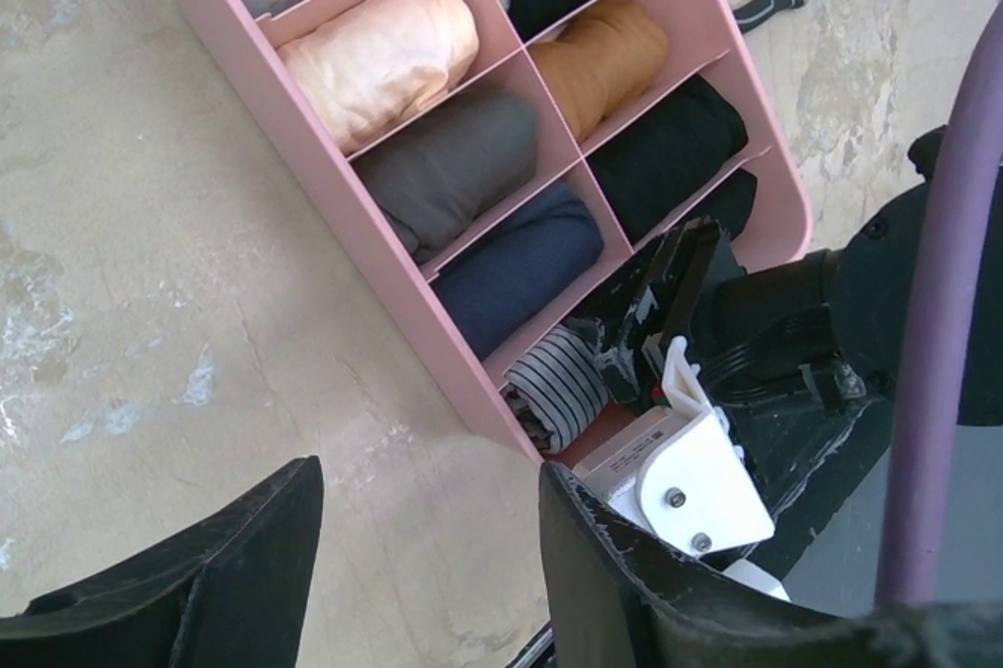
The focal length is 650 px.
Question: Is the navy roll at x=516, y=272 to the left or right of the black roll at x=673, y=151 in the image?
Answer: left

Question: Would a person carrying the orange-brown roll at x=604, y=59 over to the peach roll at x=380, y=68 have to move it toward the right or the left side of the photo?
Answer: left

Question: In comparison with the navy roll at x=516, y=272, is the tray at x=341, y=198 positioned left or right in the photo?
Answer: left

